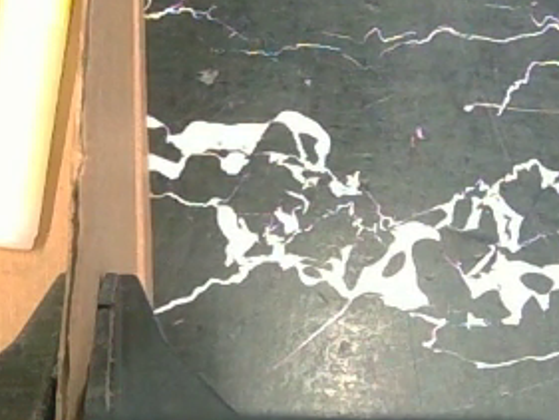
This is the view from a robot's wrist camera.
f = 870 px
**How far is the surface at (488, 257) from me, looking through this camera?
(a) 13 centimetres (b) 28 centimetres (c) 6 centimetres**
(b) 28 centimetres

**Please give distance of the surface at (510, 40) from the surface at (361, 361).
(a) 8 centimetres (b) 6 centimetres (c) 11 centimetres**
(c) 11 centimetres

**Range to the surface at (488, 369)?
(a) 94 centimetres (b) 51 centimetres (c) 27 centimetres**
(c) 27 centimetres

